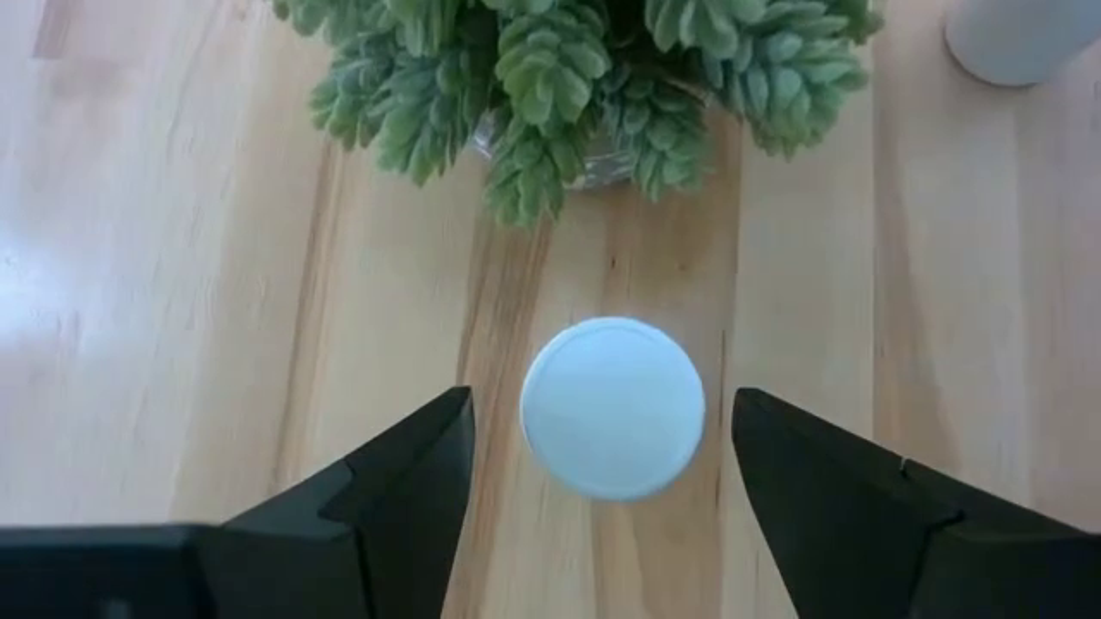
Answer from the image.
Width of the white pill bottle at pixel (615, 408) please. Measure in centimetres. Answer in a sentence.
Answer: The white pill bottle at pixel (615, 408) measures 4 centimetres across.
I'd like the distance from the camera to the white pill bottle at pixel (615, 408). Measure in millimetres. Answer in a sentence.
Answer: Relative to the camera, the white pill bottle at pixel (615, 408) sits at a depth of 110 millimetres.
